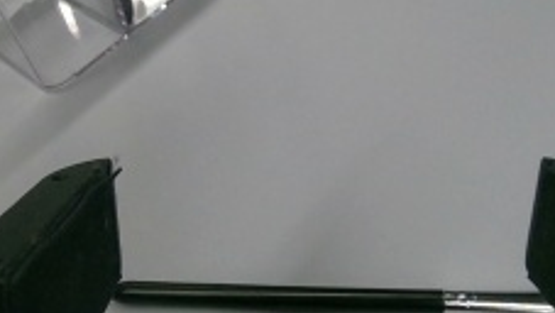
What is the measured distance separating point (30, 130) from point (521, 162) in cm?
18.6

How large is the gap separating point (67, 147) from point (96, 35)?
50 mm

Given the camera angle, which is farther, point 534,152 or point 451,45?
point 451,45

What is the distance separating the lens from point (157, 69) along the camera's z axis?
0.734ft

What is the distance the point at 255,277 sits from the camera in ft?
0.56

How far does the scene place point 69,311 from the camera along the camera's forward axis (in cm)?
7.5

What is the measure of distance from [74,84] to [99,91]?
0.01 m

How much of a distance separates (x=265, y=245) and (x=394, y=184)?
0.166 feet

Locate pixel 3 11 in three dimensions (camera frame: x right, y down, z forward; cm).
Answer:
(-9.5, -5.1, 18.2)

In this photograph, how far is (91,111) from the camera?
0.21 meters

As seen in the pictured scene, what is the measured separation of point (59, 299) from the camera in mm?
72

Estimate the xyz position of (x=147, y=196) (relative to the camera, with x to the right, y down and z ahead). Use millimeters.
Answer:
(-46, 14, 189)

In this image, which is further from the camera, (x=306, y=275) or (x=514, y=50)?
(x=514, y=50)

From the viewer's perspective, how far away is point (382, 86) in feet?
0.70

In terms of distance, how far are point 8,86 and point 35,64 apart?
0.093 feet

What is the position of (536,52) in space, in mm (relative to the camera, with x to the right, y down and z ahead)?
(107, -43, 220)

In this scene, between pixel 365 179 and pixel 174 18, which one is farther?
pixel 174 18

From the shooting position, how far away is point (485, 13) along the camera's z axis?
0.23 meters

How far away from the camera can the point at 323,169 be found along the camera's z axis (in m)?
0.19

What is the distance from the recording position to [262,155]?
7.74 inches

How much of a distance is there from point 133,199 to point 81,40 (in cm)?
7.4

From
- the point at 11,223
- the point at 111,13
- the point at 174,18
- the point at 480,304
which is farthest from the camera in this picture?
the point at 174,18

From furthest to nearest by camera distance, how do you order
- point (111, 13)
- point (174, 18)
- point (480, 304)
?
1. point (174, 18)
2. point (111, 13)
3. point (480, 304)
